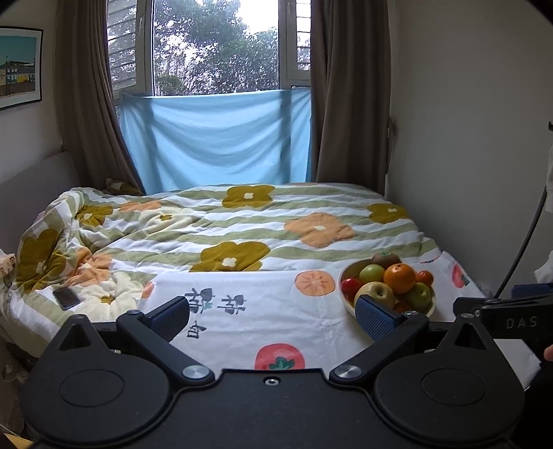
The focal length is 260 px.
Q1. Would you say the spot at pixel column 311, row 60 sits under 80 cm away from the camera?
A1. No.

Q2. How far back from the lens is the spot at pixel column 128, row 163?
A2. Around 151 cm.

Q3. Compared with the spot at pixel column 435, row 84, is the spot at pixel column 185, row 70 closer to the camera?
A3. No.

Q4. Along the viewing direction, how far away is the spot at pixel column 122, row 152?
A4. Around 145 cm.

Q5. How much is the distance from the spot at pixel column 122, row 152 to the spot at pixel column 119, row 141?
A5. Around 8 cm.

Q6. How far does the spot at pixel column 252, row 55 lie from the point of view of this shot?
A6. Around 134 cm.

